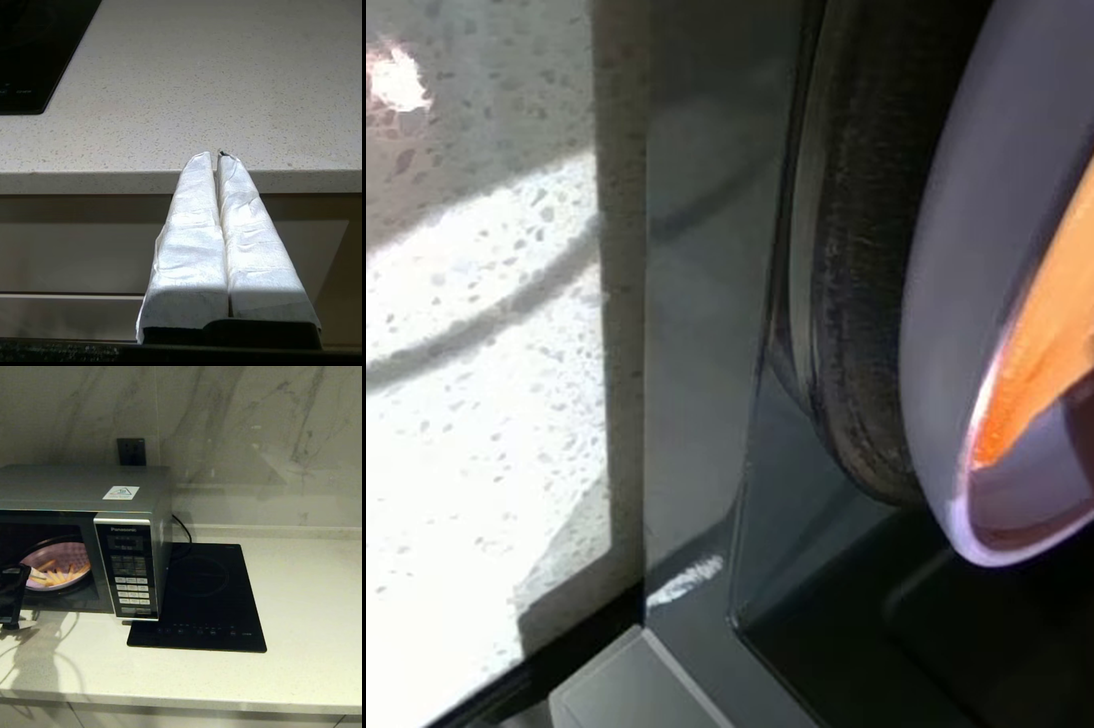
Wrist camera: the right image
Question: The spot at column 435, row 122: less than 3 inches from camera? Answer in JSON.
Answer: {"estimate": false}

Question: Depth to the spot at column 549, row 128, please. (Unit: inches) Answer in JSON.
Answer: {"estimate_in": 7}

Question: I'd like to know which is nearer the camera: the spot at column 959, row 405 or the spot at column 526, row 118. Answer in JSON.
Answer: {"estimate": "spot at column 959, row 405"}

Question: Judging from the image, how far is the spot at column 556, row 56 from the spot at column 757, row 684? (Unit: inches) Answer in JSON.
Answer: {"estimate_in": 6}

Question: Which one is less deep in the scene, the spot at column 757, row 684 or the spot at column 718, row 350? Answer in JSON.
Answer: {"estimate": "spot at column 718, row 350"}

